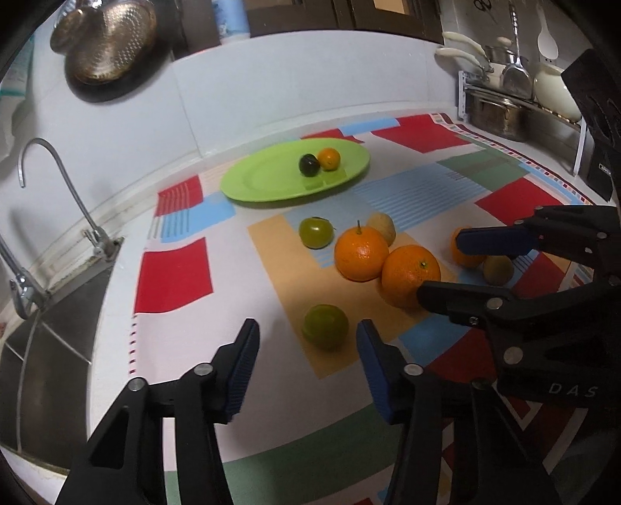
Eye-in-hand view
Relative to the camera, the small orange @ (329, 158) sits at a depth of 29.2 cm.
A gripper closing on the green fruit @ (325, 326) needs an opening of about 2.7 cm.
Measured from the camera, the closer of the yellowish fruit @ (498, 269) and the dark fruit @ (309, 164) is the yellowish fruit.
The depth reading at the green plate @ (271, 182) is 31.6 cm.
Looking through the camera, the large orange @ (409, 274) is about 13.2 cm away.
